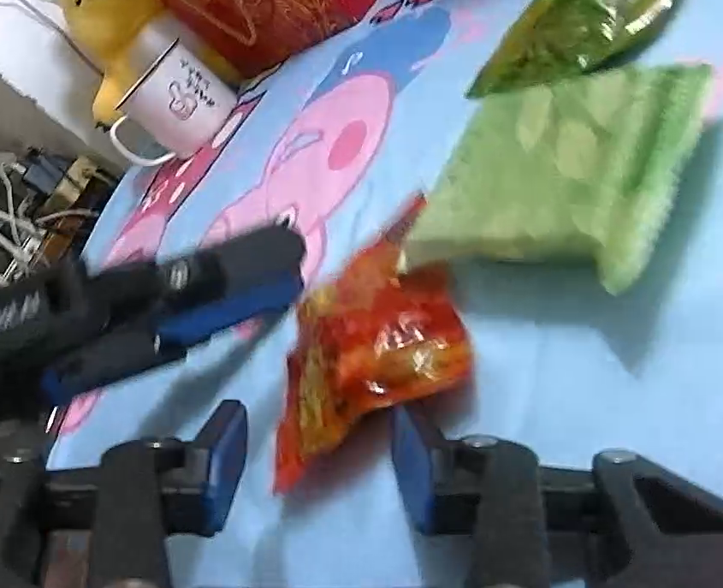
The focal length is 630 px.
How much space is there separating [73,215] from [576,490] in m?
0.90

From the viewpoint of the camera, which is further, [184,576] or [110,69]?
[110,69]

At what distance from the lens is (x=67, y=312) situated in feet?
0.49

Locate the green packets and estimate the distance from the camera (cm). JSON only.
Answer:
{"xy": [579, 160], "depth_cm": 14.0}

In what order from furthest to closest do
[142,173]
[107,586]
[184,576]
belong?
[142,173], [184,576], [107,586]

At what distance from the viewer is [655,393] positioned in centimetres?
11.9

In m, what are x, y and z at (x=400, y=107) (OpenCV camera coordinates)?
(0.019, -0.086, 0.288)

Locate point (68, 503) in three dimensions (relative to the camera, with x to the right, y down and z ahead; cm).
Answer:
(-4.2, 3.1, 8.3)

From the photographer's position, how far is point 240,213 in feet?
1.20

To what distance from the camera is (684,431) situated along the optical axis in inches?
4.31

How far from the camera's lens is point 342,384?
140 millimetres

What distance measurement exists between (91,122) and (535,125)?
83.6 cm

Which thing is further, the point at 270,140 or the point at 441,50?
the point at 270,140

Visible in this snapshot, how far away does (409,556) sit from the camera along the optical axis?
0.14 meters

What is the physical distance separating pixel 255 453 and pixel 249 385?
3.6cm

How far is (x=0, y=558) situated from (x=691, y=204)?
0.487 ft

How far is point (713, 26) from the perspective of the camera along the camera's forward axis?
0.518 feet

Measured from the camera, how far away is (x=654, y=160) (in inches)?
4.86
